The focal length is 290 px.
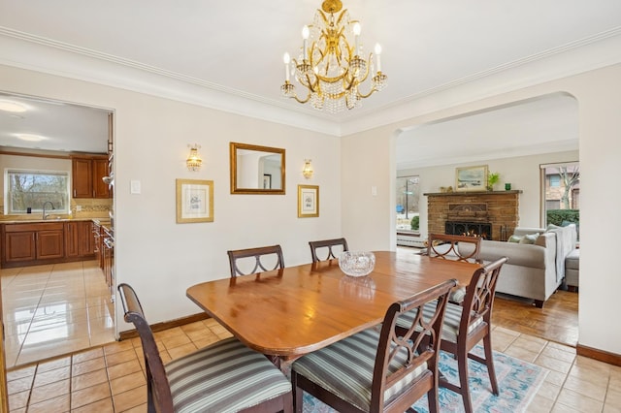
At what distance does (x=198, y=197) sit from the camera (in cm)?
305

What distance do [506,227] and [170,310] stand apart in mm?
6766

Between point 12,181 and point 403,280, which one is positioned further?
point 12,181

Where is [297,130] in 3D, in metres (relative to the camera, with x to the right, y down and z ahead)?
(-0.17, -1.01, 3.89)

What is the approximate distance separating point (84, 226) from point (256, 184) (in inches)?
186

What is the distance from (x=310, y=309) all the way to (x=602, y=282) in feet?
7.96

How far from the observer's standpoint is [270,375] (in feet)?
4.16

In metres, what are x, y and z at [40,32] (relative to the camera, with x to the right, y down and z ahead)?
(-1.88, -1.21, 2.05)

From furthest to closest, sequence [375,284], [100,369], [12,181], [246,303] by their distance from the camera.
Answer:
1. [12,181]
2. [100,369]
3. [375,284]
4. [246,303]

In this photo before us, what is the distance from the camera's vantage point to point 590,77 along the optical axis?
230 cm

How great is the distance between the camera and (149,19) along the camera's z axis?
193cm

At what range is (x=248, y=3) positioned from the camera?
1785 millimetres

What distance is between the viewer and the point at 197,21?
1965mm

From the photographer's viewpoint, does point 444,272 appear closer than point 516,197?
Yes

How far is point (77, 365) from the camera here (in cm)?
226

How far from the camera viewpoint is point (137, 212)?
8.88 feet

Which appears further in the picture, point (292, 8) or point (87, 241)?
point (87, 241)

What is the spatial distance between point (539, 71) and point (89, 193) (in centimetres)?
762

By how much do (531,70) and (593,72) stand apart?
1.33 feet

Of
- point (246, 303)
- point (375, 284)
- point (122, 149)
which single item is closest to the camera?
point (246, 303)

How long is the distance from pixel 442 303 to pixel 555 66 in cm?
240

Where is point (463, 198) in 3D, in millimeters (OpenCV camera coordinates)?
(3730, -201, 7191)

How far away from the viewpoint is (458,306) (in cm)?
201
